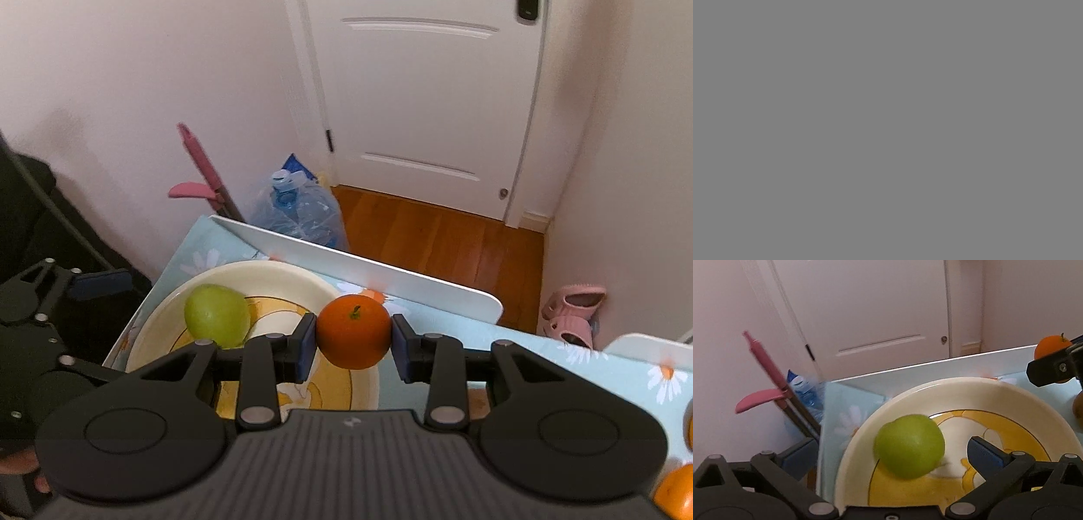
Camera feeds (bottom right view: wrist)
Q: What width must the gripper clear to close on the green fruit seen at <909, 445> (cm)? Just the number.
A: 5.5
Q: Could you estimate how far the green fruit seen at <909, 445> is from the camera (cm)? Just the number.
A: 17.0
